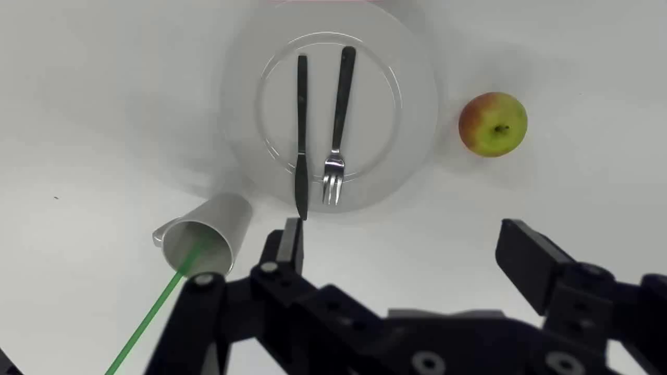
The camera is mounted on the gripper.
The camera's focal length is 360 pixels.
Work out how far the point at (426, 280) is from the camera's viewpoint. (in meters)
I'd say 0.510 meters.

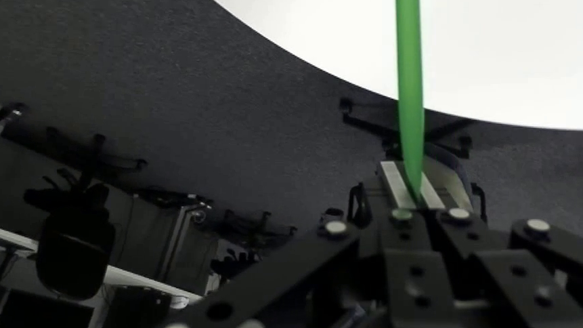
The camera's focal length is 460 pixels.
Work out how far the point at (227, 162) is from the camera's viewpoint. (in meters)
I'd say 3.259 meters.

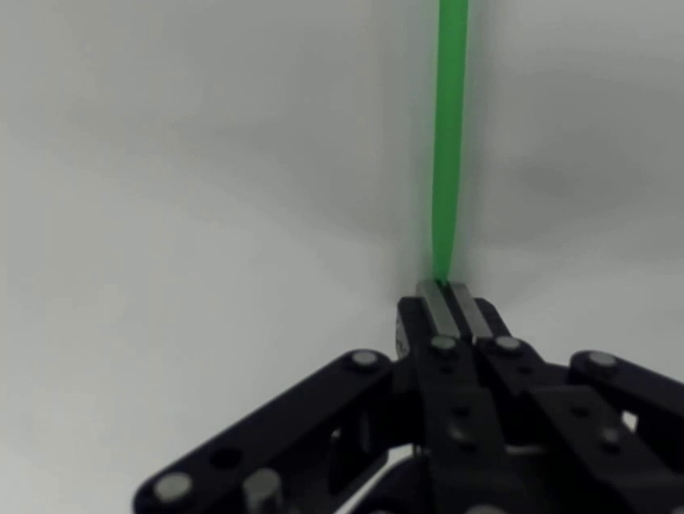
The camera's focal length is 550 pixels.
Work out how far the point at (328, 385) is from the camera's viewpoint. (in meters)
I'd say 0.111 meters.

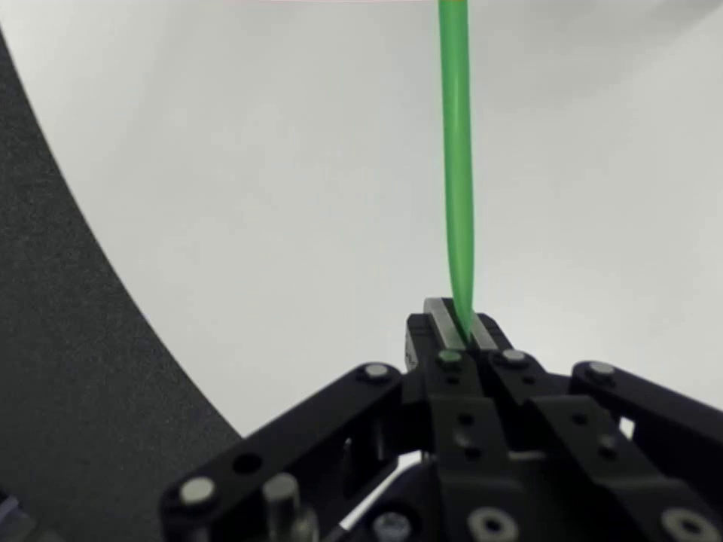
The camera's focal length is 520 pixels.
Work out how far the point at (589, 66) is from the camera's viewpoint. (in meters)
I'd say 0.241 meters.

